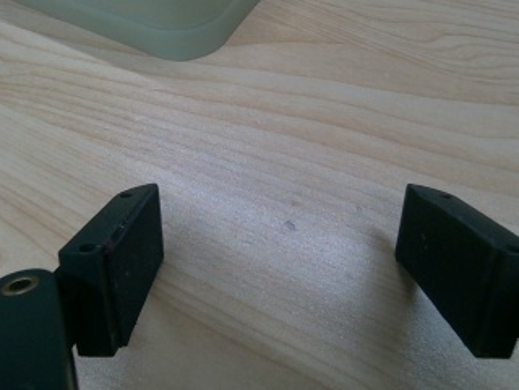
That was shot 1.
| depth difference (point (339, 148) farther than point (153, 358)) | 3.3 centimetres |
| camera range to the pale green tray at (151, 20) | 13.0 centimetres |
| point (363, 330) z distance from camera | 9.6 centimetres |
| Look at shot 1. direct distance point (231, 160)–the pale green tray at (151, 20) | 6.2 centimetres |
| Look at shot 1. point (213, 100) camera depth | 13.3 centimetres |
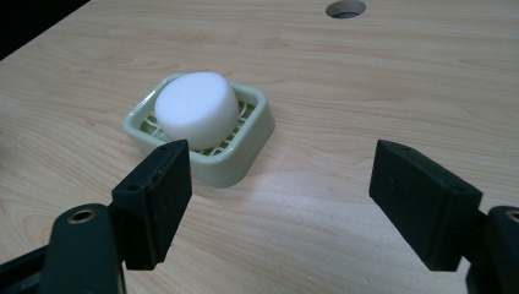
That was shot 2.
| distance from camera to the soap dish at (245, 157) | 21.0 centimetres |
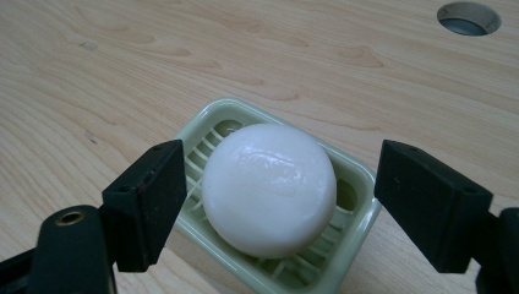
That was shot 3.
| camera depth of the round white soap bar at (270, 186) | 12.0 centimetres |
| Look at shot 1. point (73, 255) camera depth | 6.1 centimetres |
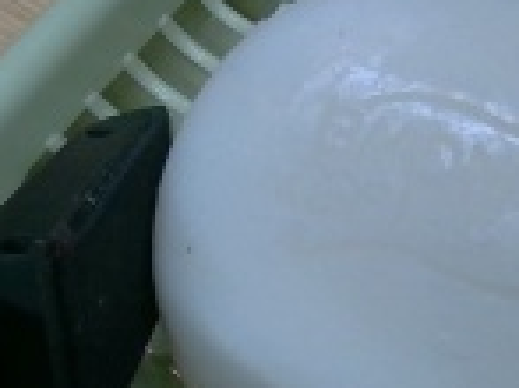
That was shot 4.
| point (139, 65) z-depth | 12.9 centimetres |
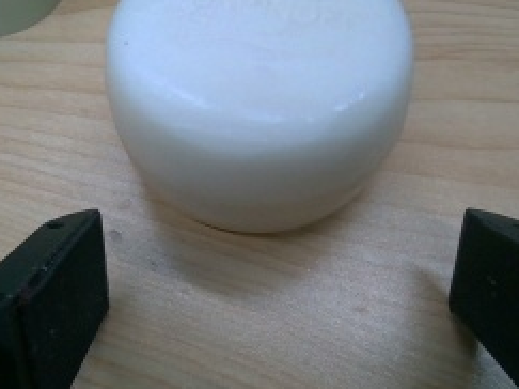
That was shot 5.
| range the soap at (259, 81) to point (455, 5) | 10.3 centimetres |
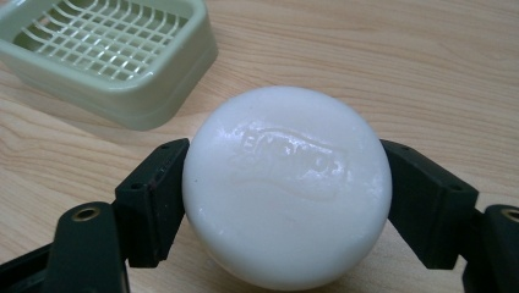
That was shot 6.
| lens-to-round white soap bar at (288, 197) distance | 7.2 centimetres |
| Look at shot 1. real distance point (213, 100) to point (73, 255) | 8.7 centimetres |
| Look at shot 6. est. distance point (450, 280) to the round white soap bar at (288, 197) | 9.2 centimetres |
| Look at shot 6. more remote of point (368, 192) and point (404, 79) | point (404, 79) |
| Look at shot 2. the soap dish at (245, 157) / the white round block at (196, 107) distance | 5.4 centimetres |
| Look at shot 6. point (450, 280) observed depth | 11.1 centimetres |
